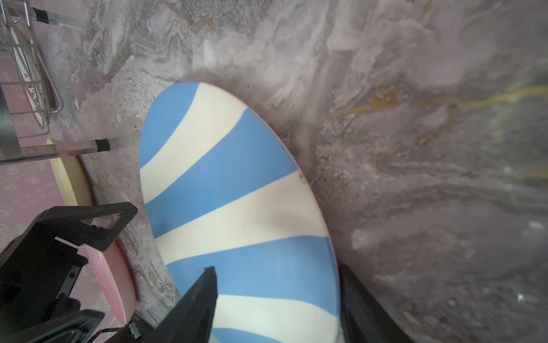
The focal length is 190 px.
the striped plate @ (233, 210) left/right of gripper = left
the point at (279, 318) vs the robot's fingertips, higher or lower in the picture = lower
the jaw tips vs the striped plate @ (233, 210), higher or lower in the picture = lower
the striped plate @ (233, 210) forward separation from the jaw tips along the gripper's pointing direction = 37 mm
